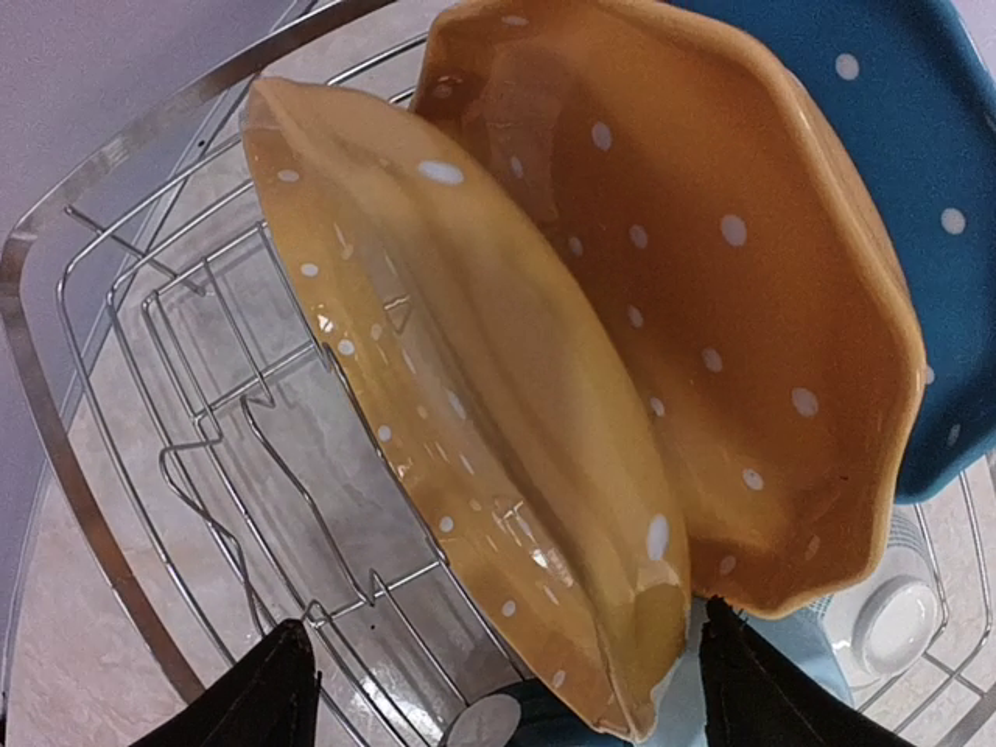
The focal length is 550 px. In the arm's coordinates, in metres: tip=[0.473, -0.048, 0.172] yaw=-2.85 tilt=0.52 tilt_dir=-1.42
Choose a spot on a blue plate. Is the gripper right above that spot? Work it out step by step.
Blue plate: at (918, 156)
Spot straight below the gripper: (477, 501)
Offset right in the image: about 0.094 m
Offset up in the image: about 0.098 m
Image right, in the arm's axes = (cos(yaw), sin(yaw)) = (cos(-2.85), sin(-2.85)) = (-0.958, -0.287)
Image up, in the arm's axes = (-sin(yaw), cos(yaw)) = (0.287, -0.958)
Move = offset right * image right + offset up * image up = 0.094 * (-0.958, -0.287) + 0.098 * (0.287, -0.958) = (-0.062, -0.121) m
New position = tip + move = (0.473, -0.048) + (-0.062, -0.121) = (0.411, -0.169) m
Distance to move = sqrt((-0.062)^2 + (-0.121)^2) = 0.136 m
Lined up (within 0.02 m)? 0.136 >= 0.02, so no
